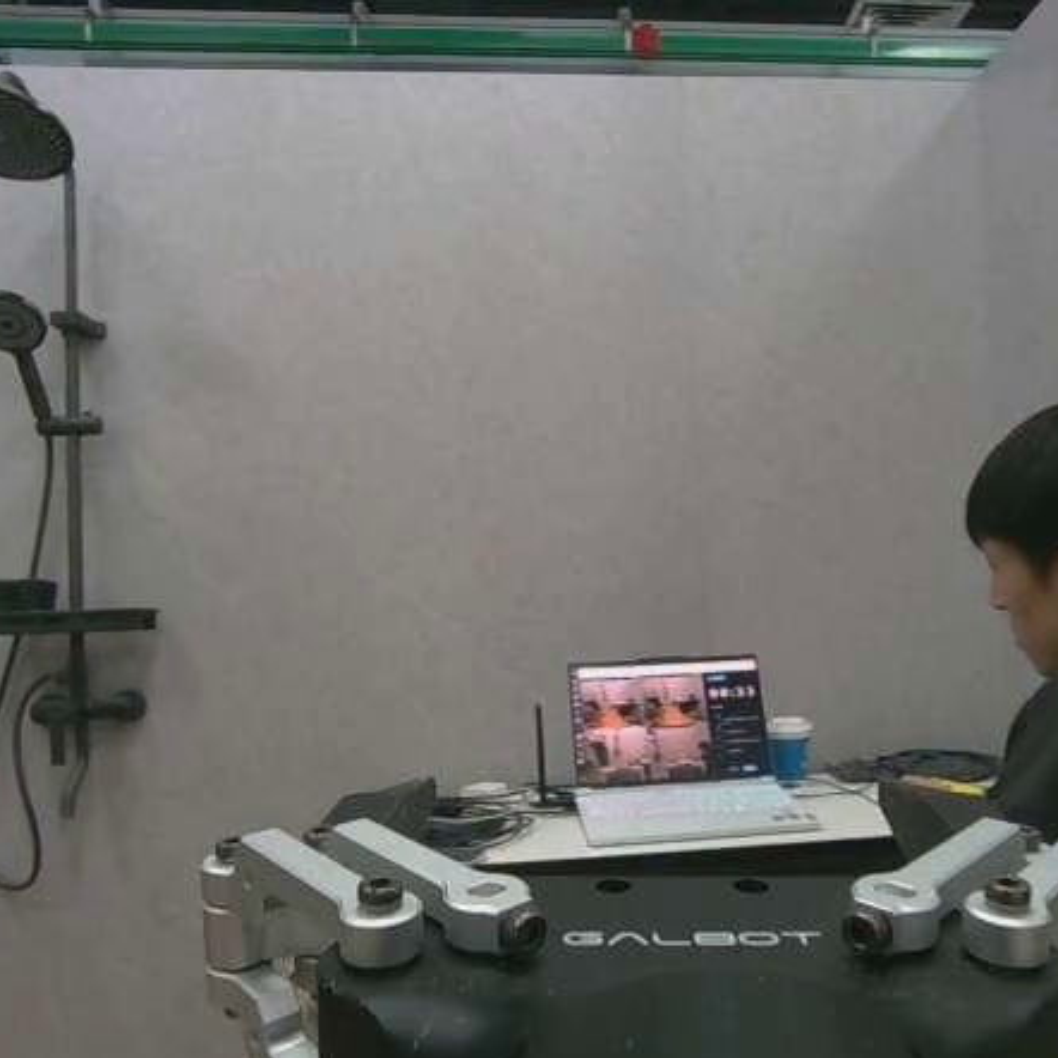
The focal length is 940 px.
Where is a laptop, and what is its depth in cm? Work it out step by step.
Pixel: (669, 740)
Edge pixels: (576, 756), (767, 741)
Size in the image = sqrt((767 - 576)**2 + (756 - 741)**2) = 192 px
Real size ~ 33.9 cm
Depth = focal length * real size / size in the image = 940 * 33.9 / 192 = 166.0 cm
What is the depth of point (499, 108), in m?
1.88
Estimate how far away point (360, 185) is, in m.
1.85
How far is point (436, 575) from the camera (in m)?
1.83
